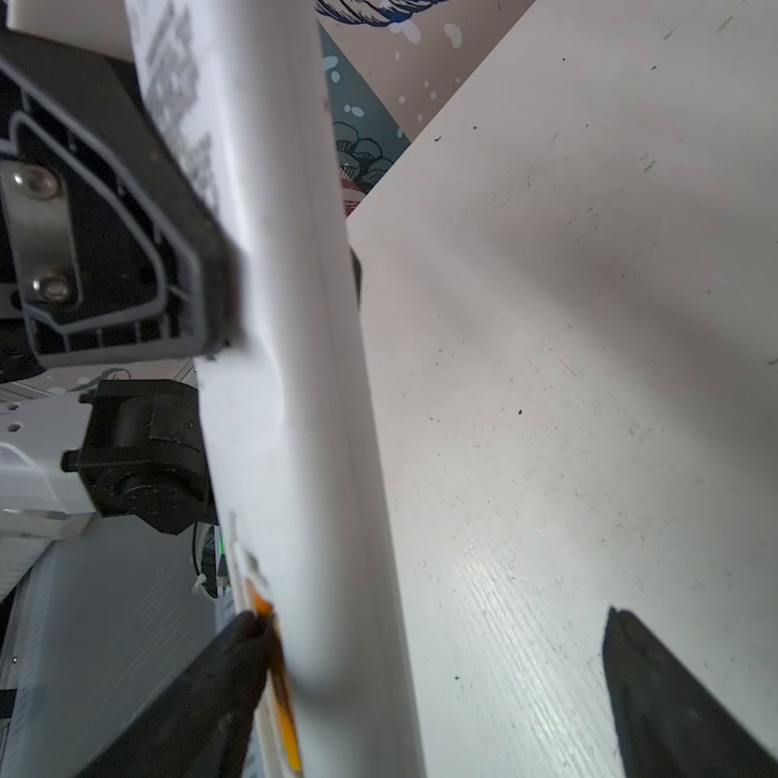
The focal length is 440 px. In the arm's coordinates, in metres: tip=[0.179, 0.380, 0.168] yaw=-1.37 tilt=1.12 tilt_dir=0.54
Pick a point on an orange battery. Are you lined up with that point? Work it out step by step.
Orange battery: at (278, 668)
Spot straight below the gripper: (432, 632)
Error right in the picture ≈ -0.020 m
Error up in the picture ≈ -0.006 m
Picture right, in the arm's axes = (cos(yaw), sin(yaw)) = (cos(-1.37), sin(-1.37)) = (0.199, -0.980)
Picture up, in the arm's axes = (-sin(yaw), cos(yaw)) = (0.980, 0.199)
Move = error right × picture right + error up × picture up = -0.020 × (0.199, -0.980) + (-0.006) × (0.980, 0.199) = (-0.010, 0.018) m
Goal = tip + move = (0.179, 0.380) + (-0.010, 0.018) = (0.169, 0.398) m
Distance to move = √((-0.010)² + 0.018²) = 0.021 m
Lined up (within 0.02 m)? 0.021 ≥ 0.02, so no
